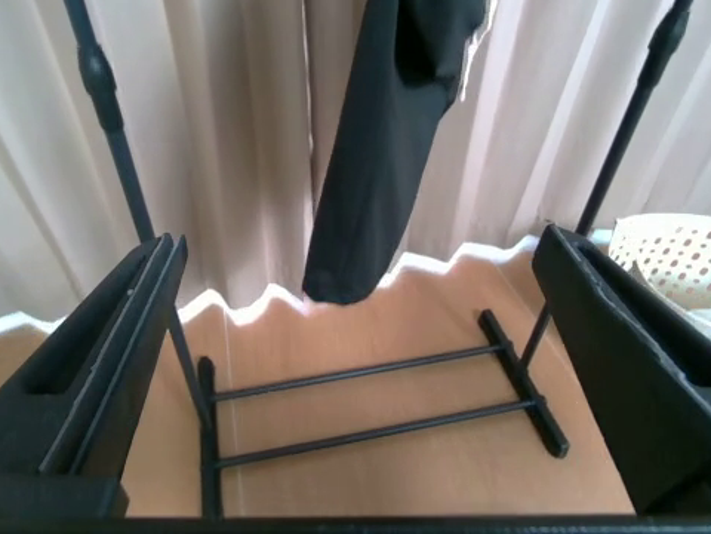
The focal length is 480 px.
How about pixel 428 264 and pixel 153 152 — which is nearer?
pixel 153 152

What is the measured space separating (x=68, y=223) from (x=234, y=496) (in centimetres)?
75.0

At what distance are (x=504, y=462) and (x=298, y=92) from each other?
91.8 centimetres

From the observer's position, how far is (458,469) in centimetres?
107.6

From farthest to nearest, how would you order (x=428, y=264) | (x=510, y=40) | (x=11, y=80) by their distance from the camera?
(x=428, y=264), (x=510, y=40), (x=11, y=80)

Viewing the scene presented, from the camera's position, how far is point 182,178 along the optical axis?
3.654ft

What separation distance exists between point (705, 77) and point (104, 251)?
5.283 ft

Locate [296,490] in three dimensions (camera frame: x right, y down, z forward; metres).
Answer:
(-0.129, 0.482, 1.034)

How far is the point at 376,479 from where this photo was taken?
1055mm

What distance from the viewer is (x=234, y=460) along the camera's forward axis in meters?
1.064

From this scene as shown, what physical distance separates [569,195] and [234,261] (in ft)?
3.281

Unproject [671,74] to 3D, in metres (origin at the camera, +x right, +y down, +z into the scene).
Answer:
(0.791, -0.483, 1.268)

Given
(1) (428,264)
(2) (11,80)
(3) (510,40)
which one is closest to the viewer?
(2) (11,80)

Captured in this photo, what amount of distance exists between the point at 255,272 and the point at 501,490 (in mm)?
807

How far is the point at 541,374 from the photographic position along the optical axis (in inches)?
49.96

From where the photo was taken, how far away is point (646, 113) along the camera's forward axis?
1.336 m

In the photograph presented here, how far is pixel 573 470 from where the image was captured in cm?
107.8

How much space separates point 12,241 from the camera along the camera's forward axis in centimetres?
113.6

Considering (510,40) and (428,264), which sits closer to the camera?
(510,40)

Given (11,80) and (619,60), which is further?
(619,60)

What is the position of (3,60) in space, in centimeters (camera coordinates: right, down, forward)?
(-66.8, -39.3, 86.8)

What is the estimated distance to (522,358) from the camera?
1214 mm

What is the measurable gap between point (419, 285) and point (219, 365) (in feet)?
2.104
